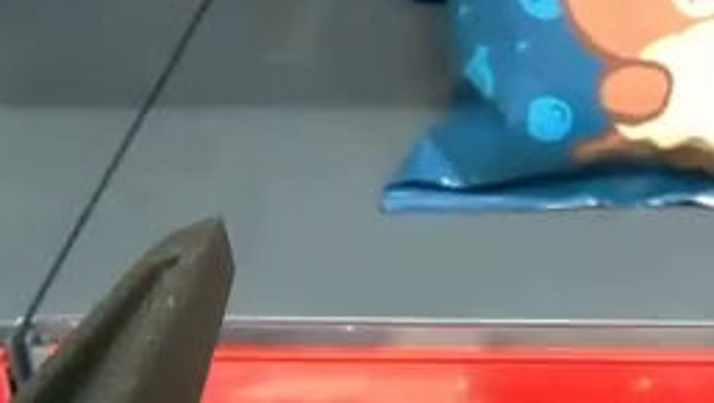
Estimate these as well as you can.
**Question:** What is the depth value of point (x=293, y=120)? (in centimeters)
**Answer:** 37.3 centimeters.

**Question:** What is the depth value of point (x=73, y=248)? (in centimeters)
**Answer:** 32.7 centimeters.

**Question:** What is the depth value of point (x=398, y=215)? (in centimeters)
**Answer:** 31.8 centimeters.

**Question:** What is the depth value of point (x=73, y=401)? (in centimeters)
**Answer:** 9.4 centimeters.

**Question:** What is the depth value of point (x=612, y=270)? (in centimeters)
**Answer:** 28.2 centimeters.

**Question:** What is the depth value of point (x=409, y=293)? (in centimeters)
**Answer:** 28.6 centimeters.

